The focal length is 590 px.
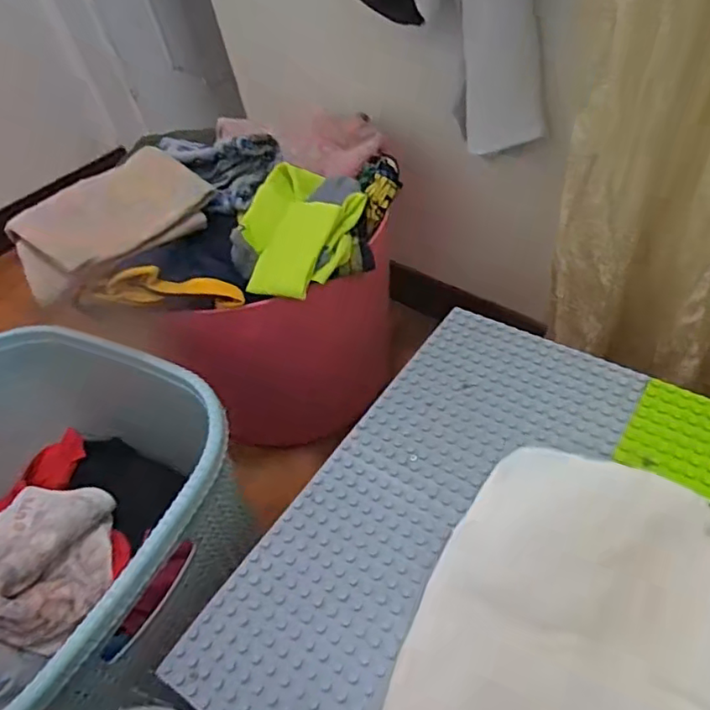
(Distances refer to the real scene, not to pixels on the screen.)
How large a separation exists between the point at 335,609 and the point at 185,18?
1.63 m

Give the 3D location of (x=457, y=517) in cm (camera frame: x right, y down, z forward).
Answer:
(10.3, 15.8, 57.1)

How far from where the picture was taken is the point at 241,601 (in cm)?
55.8

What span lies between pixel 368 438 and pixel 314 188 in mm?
365

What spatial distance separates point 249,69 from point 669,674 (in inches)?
44.05

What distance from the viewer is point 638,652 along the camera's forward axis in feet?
1.47

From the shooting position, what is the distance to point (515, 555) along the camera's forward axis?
20.41 inches

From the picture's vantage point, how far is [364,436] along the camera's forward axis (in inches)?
25.61

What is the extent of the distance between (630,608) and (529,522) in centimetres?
10.7

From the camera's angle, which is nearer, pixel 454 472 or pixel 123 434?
pixel 454 472

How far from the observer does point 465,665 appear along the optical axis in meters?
0.48

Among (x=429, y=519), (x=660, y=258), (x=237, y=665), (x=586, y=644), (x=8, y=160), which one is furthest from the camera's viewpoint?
(x=8, y=160)

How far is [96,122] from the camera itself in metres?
1.67

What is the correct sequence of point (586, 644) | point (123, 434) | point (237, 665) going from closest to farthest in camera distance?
point (586, 644) < point (237, 665) < point (123, 434)

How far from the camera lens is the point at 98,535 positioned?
776mm

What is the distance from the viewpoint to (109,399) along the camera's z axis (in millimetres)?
904

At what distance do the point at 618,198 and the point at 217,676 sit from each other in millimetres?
646

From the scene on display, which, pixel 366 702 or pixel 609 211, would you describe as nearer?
pixel 366 702

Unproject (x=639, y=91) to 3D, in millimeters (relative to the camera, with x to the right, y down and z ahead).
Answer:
(301, -277, 592)

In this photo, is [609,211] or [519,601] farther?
[609,211]

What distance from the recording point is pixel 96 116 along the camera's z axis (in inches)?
64.90

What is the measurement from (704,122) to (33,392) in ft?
2.88

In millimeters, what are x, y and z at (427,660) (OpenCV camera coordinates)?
(62, 251, 487)
